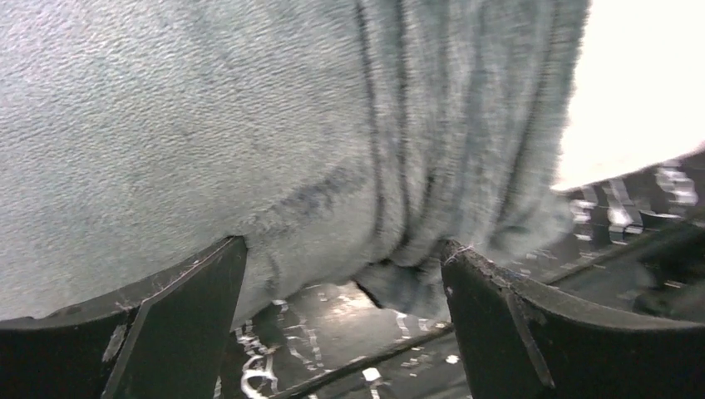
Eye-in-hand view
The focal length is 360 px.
**Question:** fingers to the grey plush at (333,129) how far
[A] 0.05 m
[B] 0.03 m
**Answer:** [A]

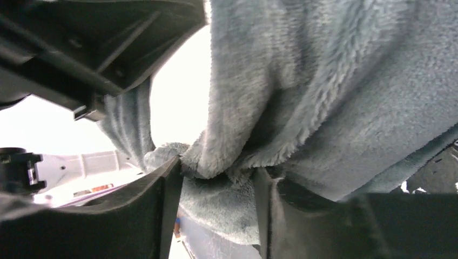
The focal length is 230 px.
**Question:** fingers to the grey plush at (332,109) how far
[A] 0.07 m
[B] 0.14 m
**Answer:** [A]

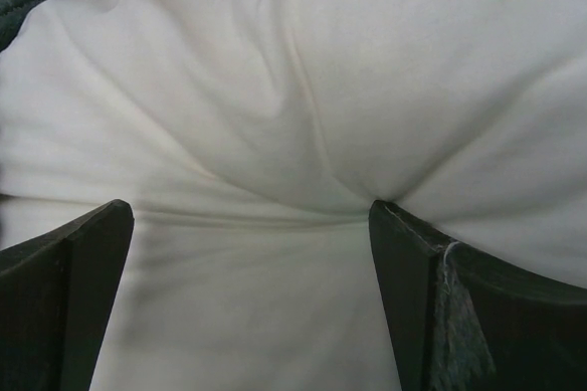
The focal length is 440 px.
**Question:** fingers to the pillow at (320,63) how far
[A] 0.05 m
[B] 0.08 m
**Answer:** [A]

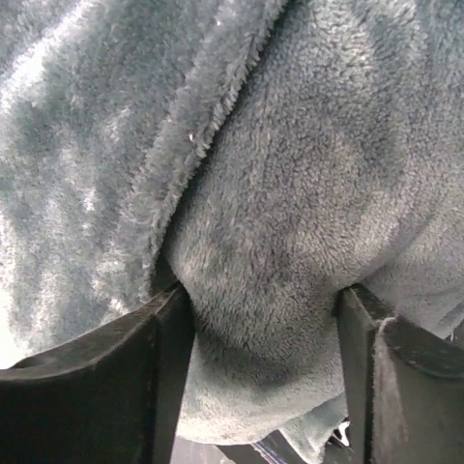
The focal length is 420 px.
**Question:** fingers to the grey plush at (300,147) how far
[A] 0.06 m
[B] 0.03 m
[C] 0.02 m
**Answer:** [A]

